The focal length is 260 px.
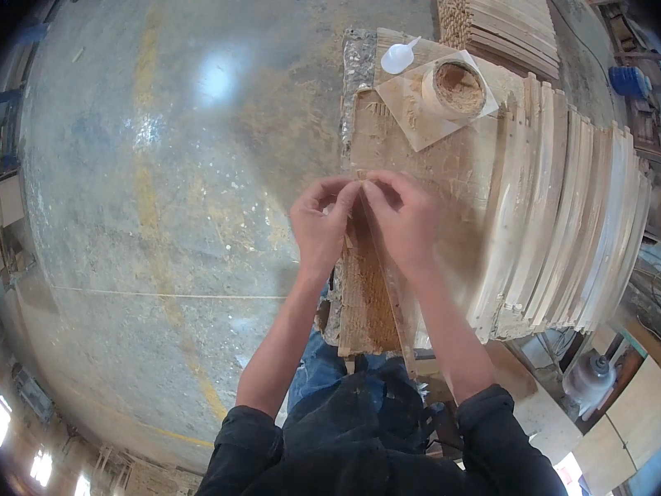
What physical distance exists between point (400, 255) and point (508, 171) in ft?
0.789

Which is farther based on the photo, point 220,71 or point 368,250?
point 220,71

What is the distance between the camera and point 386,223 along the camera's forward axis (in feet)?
1.014

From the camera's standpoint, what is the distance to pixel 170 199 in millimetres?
1076

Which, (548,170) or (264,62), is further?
(264,62)

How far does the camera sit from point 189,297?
127.2cm

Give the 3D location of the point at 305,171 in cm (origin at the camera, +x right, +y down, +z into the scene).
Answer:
(-10.7, -32.3, 103.7)

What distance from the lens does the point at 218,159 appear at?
39.86 inches

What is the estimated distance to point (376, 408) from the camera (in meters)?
0.421

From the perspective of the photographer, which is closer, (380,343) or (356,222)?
(356,222)

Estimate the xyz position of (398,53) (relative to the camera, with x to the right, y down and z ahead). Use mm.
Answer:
(81, -242, 239)

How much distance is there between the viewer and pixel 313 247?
31.3cm

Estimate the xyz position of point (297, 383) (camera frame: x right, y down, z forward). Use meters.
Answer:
(-0.077, 0.304, 0.512)

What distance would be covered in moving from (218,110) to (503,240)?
1.144 m

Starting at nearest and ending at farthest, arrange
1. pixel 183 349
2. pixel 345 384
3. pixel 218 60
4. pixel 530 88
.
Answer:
pixel 530 88 → pixel 345 384 → pixel 218 60 → pixel 183 349

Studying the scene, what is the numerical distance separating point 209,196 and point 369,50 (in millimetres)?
1004

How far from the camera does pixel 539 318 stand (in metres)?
0.385

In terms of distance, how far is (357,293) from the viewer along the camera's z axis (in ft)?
1.378

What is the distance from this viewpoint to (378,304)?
0.431 m

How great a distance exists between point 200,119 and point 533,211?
124.1 centimetres

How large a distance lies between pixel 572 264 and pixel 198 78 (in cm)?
146.8

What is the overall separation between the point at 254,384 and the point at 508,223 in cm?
47.9

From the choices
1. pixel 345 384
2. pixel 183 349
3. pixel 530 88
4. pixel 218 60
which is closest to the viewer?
pixel 530 88
